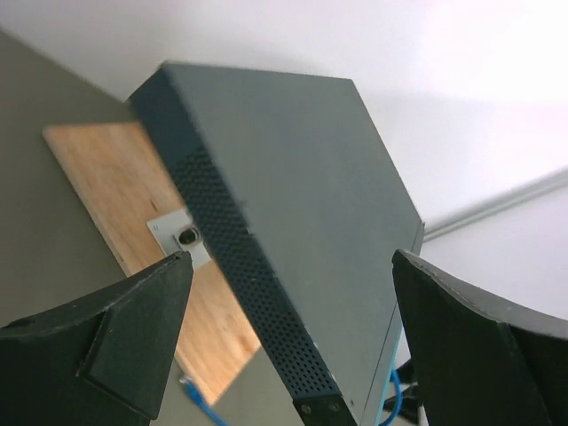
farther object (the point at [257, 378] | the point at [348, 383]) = The point at [257, 378].
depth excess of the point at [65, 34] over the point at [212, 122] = 0.27 metres.
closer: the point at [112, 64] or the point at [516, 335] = The point at [516, 335].
